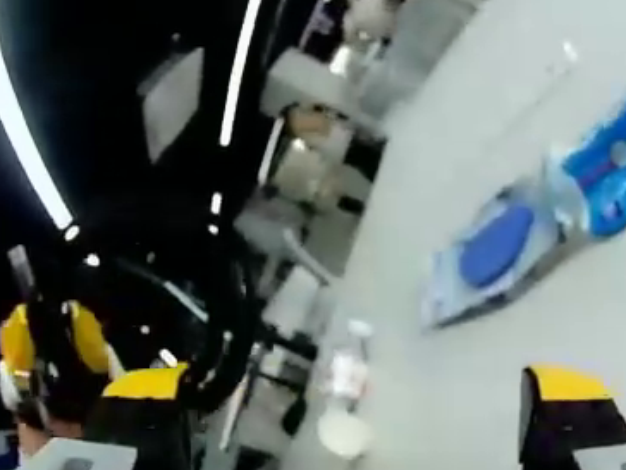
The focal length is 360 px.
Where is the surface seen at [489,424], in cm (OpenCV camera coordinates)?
(13.0, 14.9, 23.0)

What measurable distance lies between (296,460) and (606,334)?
0.62 meters

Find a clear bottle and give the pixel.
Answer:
(346,369)

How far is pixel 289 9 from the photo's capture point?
440.7cm

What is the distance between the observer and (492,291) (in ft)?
0.96

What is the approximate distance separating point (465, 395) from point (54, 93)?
309.8 cm

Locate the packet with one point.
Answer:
(578, 186)

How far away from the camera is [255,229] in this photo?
541.7cm

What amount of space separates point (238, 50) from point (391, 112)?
2523 mm

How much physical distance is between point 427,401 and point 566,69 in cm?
39.0

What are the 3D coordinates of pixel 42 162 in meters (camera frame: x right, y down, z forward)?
(-1.750, -0.411, 1.828)

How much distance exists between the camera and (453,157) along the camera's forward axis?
55.1cm

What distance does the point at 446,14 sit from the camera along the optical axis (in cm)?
89.0

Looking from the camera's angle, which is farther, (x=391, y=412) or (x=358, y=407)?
(x=358, y=407)

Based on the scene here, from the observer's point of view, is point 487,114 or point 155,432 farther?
point 487,114

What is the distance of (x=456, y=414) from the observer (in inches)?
10.83

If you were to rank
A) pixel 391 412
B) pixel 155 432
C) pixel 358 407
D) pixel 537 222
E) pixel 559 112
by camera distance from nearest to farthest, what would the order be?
1. pixel 155 432
2. pixel 537 222
3. pixel 559 112
4. pixel 391 412
5. pixel 358 407

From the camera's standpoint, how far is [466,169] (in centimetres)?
48.4

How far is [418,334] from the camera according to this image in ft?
1.36
